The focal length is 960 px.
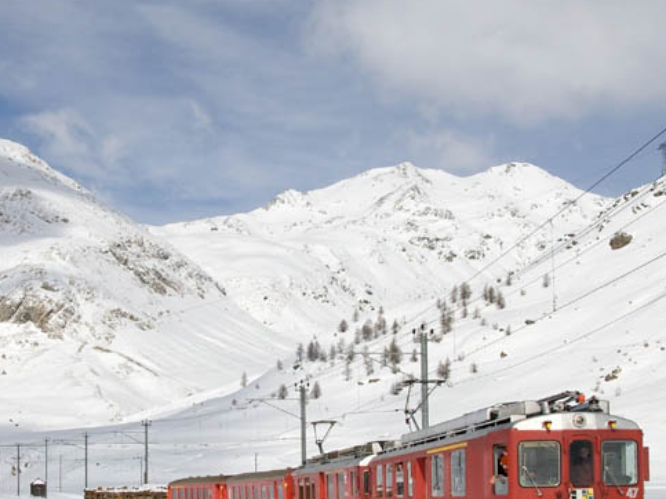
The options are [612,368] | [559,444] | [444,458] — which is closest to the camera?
[559,444]

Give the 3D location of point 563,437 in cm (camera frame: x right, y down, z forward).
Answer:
(443, 362, 1839)

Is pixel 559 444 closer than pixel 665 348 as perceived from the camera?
Yes

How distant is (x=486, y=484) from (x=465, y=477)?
1353 millimetres

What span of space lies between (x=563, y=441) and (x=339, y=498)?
15241 mm

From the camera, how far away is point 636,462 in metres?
18.7

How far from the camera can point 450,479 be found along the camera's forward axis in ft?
70.2

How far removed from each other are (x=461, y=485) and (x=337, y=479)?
41.0 feet

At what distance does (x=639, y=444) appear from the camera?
1887cm

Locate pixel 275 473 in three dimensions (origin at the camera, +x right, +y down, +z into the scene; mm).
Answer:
(-2499, 9668, 41164)

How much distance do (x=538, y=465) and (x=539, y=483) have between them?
337mm

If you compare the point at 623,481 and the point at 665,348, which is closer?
the point at 623,481

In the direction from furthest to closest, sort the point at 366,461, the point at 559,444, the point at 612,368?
the point at 612,368
the point at 366,461
the point at 559,444

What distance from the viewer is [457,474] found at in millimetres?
20915

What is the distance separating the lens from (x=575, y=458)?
18.4 metres

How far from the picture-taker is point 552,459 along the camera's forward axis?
18312mm

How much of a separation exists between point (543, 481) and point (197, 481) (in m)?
37.8

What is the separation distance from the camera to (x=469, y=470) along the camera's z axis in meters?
20.1

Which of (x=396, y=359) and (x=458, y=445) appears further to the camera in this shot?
(x=396, y=359)

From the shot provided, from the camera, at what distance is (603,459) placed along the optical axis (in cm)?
1853

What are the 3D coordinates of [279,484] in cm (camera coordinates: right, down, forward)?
(-228, 998, 4049)

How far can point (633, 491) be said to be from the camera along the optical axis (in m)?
18.4

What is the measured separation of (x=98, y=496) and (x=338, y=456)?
136 ft
